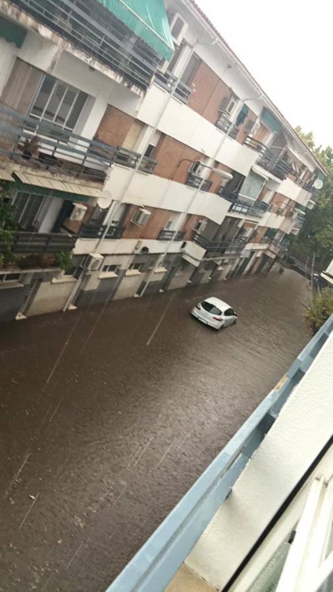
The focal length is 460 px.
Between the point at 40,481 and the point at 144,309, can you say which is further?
the point at 144,309

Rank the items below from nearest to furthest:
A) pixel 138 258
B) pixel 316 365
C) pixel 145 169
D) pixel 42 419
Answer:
pixel 316 365
pixel 42 419
pixel 145 169
pixel 138 258

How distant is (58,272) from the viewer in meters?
14.9

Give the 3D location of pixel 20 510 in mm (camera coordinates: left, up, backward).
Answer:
(2872, -4202, -8953)

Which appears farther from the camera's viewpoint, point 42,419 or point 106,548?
point 42,419

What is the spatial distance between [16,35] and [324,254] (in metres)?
46.8

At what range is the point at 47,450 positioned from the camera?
1070 centimetres

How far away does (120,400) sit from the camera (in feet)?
45.8

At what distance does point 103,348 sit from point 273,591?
14.9m

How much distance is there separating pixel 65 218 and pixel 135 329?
5.98m

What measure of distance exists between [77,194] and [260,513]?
12.1m

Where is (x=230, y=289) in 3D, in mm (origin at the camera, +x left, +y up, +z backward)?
(-4630, 451, -32938)

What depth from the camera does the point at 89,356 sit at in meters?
15.4

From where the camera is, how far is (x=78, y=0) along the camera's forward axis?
10.7 m

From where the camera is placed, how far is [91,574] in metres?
8.54

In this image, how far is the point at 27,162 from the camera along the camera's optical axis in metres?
11.5

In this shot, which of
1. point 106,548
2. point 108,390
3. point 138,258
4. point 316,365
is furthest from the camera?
point 138,258

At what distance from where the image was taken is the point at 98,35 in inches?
444

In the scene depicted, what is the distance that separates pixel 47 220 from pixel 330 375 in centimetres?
1381

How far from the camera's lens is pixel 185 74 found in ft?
55.5

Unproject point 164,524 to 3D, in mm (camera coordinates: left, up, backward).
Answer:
(8, -812, -1620)

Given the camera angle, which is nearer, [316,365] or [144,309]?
[316,365]

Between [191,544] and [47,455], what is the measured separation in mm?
9733
